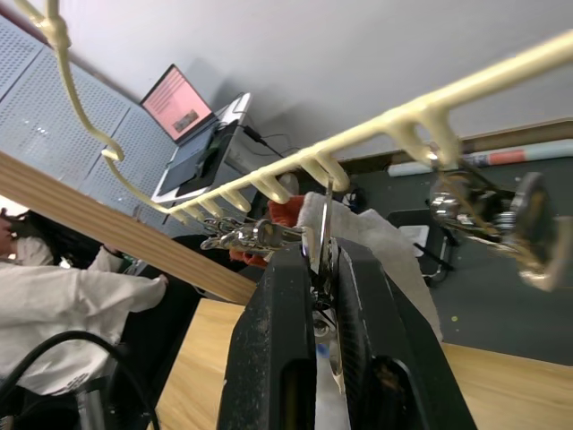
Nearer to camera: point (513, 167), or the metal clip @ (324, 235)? the metal clip @ (324, 235)
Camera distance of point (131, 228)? around 20.0 inches
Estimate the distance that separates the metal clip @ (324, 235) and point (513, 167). around 47.0 inches
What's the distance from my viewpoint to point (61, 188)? around 18.0 inches
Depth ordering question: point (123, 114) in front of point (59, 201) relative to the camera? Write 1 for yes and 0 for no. 0
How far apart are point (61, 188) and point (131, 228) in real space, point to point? around 4.1 inches
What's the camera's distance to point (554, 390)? around 9.8 inches
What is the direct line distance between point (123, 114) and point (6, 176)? around 51.8 inches
